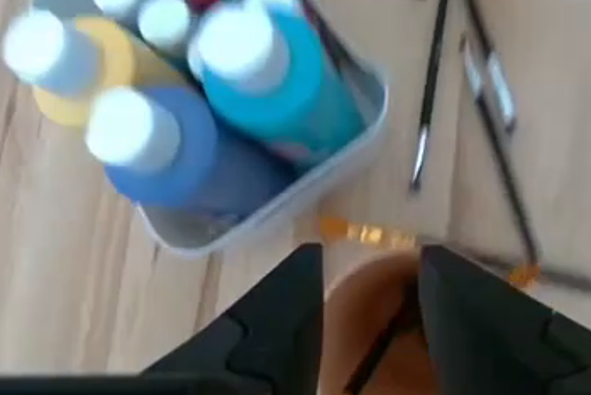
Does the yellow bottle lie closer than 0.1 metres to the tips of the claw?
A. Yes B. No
B. No
